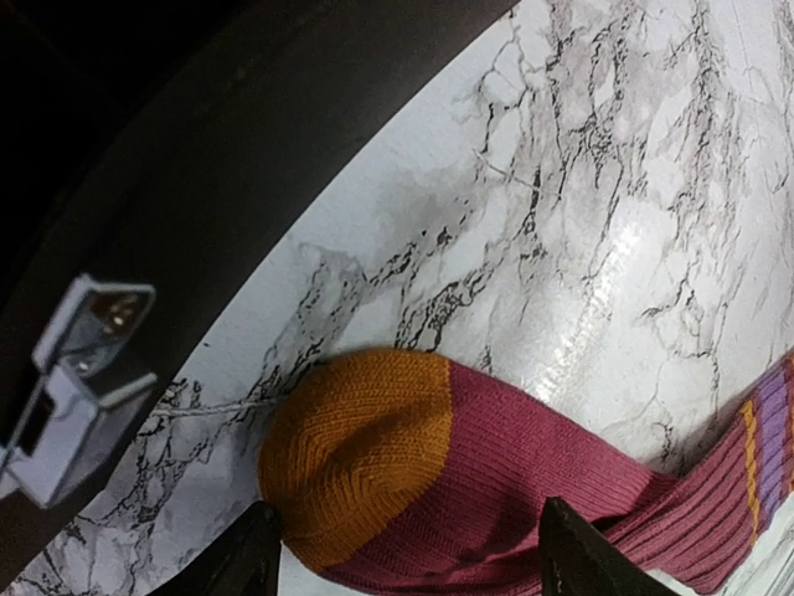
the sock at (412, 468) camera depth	0.096 meters
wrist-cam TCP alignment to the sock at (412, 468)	0.001 meters right, then 0.012 meters up
